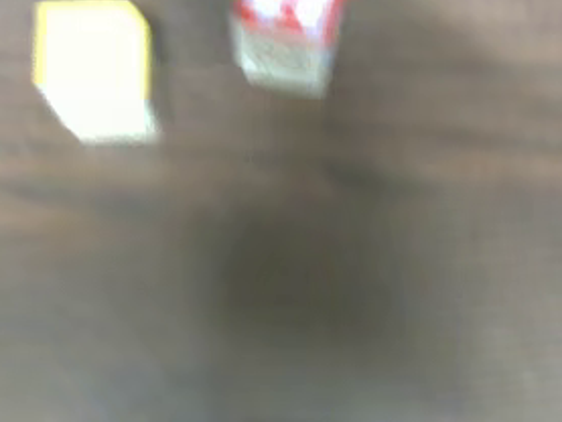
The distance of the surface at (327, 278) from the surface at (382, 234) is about 1.0 in.
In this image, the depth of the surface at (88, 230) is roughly 8.9 in.
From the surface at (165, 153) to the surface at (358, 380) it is 4.0 in.
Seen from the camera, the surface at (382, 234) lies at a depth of 8.9 in.
